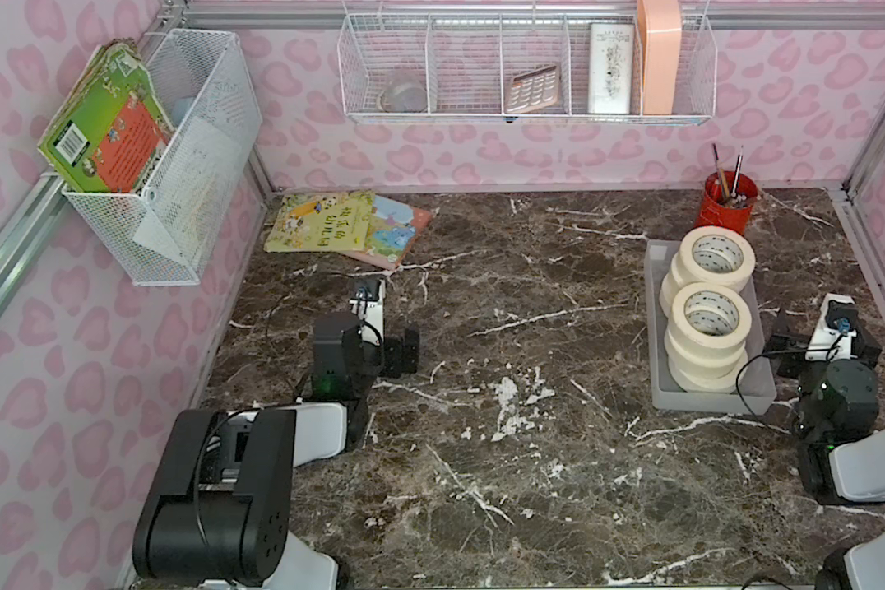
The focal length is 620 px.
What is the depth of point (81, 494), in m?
0.766
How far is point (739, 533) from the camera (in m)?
0.827
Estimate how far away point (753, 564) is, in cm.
79.8
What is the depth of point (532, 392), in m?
0.957
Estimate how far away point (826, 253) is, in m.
1.133
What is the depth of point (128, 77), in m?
0.755
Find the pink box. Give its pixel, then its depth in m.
(659, 26), 0.828 m
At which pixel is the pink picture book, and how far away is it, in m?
(395, 226), 1.162 m
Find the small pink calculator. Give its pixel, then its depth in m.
(535, 90), 0.958 m
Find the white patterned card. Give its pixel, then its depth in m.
(610, 90), 0.954 m
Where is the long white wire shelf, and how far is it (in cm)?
(403, 54), 100.8 cm
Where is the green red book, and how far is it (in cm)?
(113, 127), 73.6 cm
